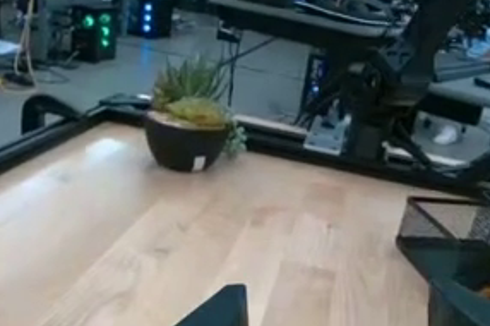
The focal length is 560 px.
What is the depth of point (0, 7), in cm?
382.7
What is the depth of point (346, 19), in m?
1.306
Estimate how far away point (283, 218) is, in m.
0.574
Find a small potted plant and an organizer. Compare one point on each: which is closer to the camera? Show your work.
Small potted plant: at (192, 129), depth ≈ 61.7 cm
Organizer: at (477, 256), depth ≈ 45.1 cm
Compare the depths: 45.1 < 61.7
Closer to the camera: organizer
